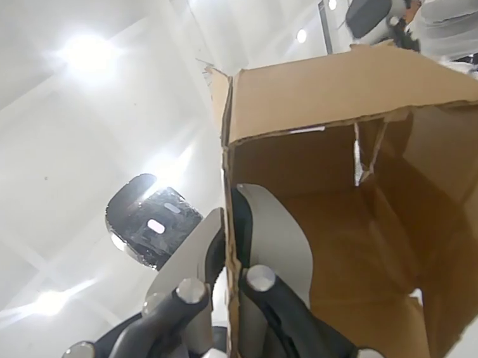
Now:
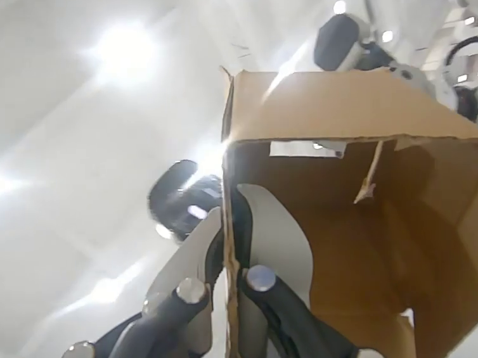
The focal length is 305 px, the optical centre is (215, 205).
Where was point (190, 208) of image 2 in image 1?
[148, 222]
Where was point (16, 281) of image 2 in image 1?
out of view
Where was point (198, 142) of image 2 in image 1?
[159, 152]
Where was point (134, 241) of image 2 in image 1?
[85, 251]
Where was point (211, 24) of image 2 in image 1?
[178, 39]
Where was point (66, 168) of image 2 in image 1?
[16, 170]
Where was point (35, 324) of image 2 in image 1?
out of view
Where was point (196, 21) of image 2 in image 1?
[164, 35]
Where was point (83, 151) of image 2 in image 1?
[37, 153]
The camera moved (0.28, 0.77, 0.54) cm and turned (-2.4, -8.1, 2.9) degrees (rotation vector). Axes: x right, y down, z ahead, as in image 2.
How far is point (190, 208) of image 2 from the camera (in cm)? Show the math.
Match in image 1: (148, 222)
Lens distortion: small
With the camera's turn undone = (148, 222) rotated by (2.4, 8.1, -2.9) degrees = (193, 211)
Shift in x = 193 − 190 = 3 px, too small to triangulate
Depth by eye ≈ 58.3 cm
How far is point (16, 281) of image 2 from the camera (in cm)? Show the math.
Match in image 1: out of view, so can't triangulate
Depth by eye ≈ 397.9 cm
